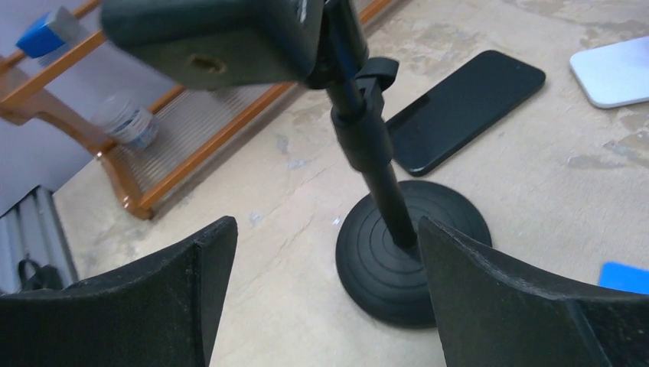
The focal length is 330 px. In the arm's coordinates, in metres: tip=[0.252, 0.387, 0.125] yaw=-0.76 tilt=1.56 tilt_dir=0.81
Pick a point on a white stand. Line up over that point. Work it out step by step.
White stand: at (609, 66)
Where the gripper would land: (381, 296)
Gap right in the picture ~ 0.205 m
Gap up in the picture ~ 0.160 m
Picture right, in the arm's axes = (cos(yaw), sin(yaw)) = (cos(-0.76), sin(-0.76)) = (0.725, -0.689)
Picture up, in the arm's axes = (-sin(yaw), cos(yaw)) = (0.689, 0.725)
Move = gap right * picture right + gap up * picture up = 0.205 * (0.725, -0.689) + 0.160 * (0.689, 0.725) = (0.259, -0.025) m
New position = tip + move = (0.252, 0.387) + (0.259, -0.025) = (0.511, 0.362) m
Distance to move = sqrt(0.259**2 + (-0.025)**2) = 0.260 m
Already lined up (within 0.02 m)? 0.260 >= 0.02, so no
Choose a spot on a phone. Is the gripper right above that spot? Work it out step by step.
Phone: at (492, 84)
Where the gripper would land: (381, 296)
Gap right in the picture ~ 0.121 m
Gap up in the picture ~ 0.177 m
Picture right, in the arm's axes = (cos(yaw), sin(yaw)) = (cos(-0.76), sin(-0.76)) = (0.725, -0.689)
Picture up, in the arm's axes = (-sin(yaw), cos(yaw)) = (0.689, 0.725)
Move = gap right * picture right + gap up * picture up = 0.121 * (0.725, -0.689) + 0.177 * (0.689, 0.725) = (0.210, 0.045) m
New position = tip + move = (0.252, 0.387) + (0.210, 0.045) = (0.462, 0.432) m
Distance to move = sqrt(0.210**2 + 0.045**2) = 0.215 m
Lined up (within 0.02 m)? 0.215 >= 0.02, so no
